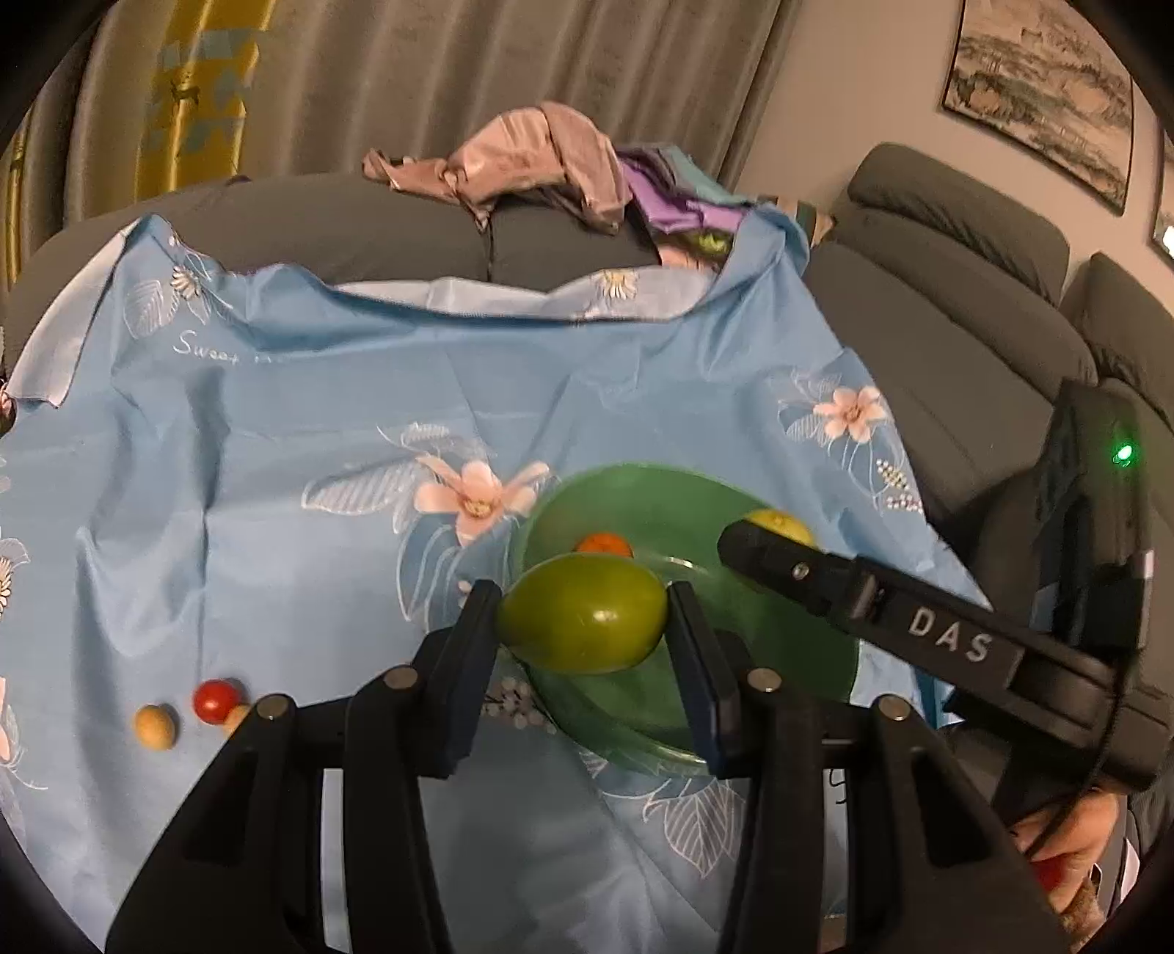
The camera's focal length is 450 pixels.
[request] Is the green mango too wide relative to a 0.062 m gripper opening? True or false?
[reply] False
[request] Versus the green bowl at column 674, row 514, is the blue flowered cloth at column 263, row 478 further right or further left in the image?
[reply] Left
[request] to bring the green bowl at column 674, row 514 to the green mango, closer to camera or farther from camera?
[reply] Closer
